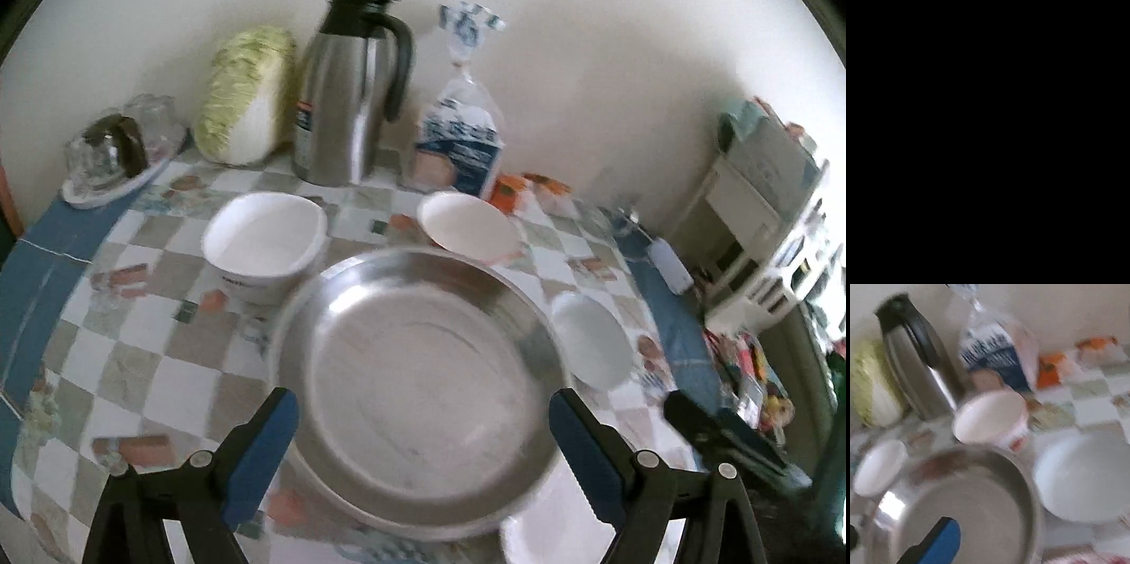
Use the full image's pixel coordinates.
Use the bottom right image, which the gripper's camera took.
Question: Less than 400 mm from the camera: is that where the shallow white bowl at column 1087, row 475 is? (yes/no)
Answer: Yes

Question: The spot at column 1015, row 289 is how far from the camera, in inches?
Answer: About 19.2 in

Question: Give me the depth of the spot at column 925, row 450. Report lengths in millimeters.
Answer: About 468 mm

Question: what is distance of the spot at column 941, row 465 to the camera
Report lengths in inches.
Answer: About 13.3 in

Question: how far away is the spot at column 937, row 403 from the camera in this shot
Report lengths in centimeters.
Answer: About 52.6 cm

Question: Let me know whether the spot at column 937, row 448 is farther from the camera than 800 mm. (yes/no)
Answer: No

